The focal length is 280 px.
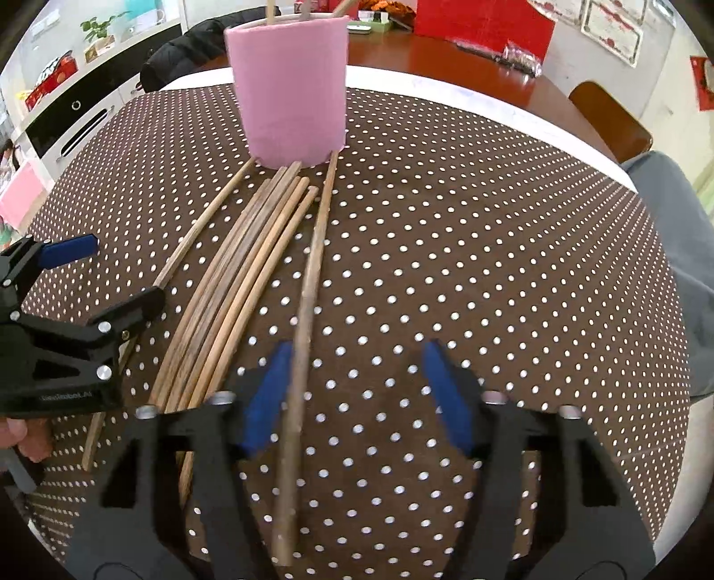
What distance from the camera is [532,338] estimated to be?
131 mm

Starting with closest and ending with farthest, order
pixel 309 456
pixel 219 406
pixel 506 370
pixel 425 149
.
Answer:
pixel 219 406
pixel 309 456
pixel 506 370
pixel 425 149

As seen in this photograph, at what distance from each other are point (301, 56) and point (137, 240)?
0.547 ft

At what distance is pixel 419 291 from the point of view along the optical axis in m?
0.144

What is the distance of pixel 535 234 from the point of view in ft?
0.555

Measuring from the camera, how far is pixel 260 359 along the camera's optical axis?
123 millimetres

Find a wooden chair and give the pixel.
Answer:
(612, 120)

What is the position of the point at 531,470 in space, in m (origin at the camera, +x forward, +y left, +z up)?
(0.094, -0.090, -0.101)

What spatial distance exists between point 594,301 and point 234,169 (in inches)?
11.44

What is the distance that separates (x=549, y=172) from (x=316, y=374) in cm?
27.4

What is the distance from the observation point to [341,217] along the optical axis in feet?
0.549

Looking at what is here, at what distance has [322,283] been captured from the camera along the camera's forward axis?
0.474 feet

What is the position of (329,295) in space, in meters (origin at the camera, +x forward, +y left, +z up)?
(0.141, 0.015, -0.010)

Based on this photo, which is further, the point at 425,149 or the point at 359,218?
the point at 425,149

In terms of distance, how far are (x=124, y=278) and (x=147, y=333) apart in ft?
0.168

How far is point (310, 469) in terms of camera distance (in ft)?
0.322

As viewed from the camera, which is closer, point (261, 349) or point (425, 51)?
point (261, 349)

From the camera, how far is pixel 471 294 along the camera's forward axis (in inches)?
5.66
